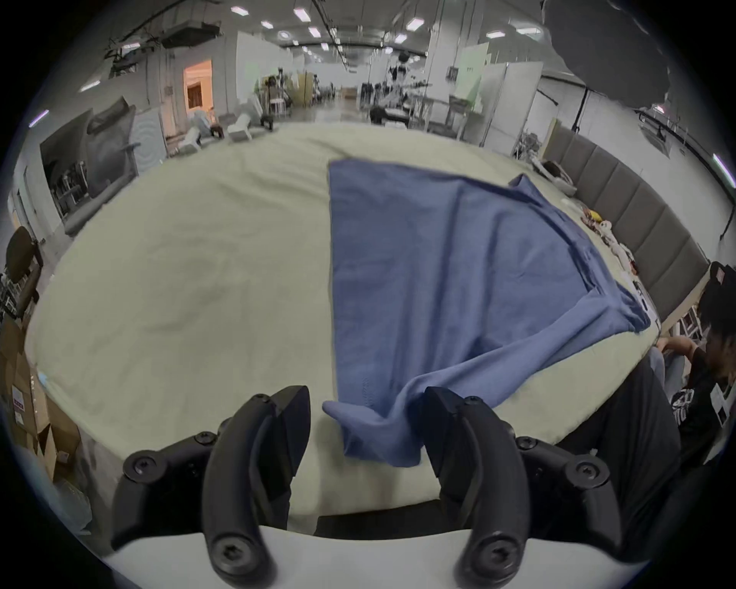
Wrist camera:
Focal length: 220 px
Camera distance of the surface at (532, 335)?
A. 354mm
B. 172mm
B
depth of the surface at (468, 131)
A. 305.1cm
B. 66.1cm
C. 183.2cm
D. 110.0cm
A
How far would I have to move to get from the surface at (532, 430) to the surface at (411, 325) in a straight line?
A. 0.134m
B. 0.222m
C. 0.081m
A
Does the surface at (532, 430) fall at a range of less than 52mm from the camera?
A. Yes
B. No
B
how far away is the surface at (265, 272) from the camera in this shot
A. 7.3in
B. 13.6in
A
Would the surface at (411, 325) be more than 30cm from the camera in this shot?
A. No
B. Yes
A
